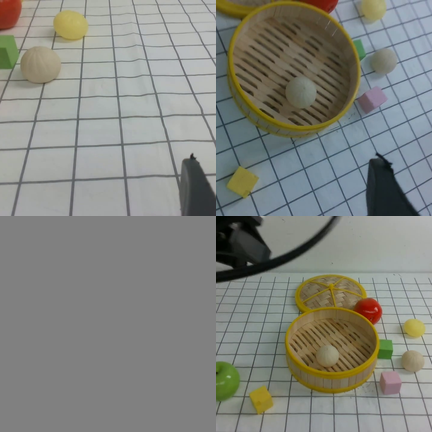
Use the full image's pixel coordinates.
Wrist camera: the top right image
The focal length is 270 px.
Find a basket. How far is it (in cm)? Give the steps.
Pixel: (249, 114)
Endpoints: (227, 69), (361, 69)
Size in the image = 361 − 227 = 134 px
Physical size ≈ 22.6 cm
Distance = focal length × physical size / size in the image = 270 × 22.6 / 134 = 45.5 cm
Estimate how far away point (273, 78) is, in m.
0.471
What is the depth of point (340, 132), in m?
0.507
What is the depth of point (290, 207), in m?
0.442
